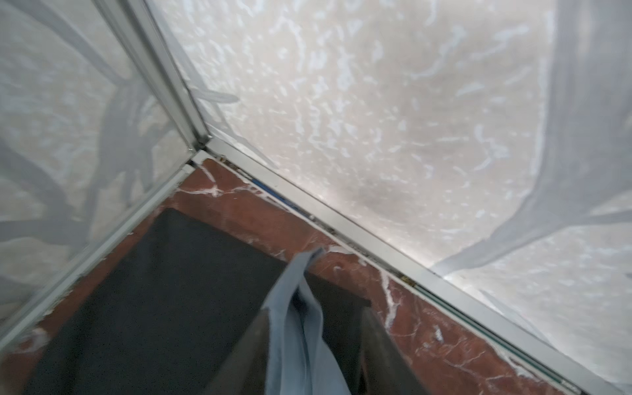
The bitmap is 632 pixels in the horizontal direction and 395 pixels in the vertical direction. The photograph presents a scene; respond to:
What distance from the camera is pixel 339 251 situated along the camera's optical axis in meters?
0.27

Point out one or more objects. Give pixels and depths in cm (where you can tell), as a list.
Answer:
- grey t-shirt (297, 341)
- black t-shirt (164, 290): 21.1 cm

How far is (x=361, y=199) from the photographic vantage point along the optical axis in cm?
26.0

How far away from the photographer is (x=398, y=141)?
0.569 feet

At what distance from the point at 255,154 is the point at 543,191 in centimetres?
30.4

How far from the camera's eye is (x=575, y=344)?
8.90 inches

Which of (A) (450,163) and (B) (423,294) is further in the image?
(B) (423,294)

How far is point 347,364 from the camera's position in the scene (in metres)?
0.20

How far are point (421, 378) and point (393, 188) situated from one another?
0.17m

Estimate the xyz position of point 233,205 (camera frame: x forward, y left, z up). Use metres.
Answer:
(0.285, 0.104, -0.011)

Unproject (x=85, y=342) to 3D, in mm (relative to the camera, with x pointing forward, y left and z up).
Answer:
(188, 195, -116)

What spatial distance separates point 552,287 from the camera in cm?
19.2

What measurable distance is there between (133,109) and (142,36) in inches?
3.32

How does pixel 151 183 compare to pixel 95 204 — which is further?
pixel 151 183

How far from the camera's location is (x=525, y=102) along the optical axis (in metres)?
0.11

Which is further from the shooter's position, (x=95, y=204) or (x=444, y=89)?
(x=95, y=204)

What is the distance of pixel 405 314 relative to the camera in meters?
0.24

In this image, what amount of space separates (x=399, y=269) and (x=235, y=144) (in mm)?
283
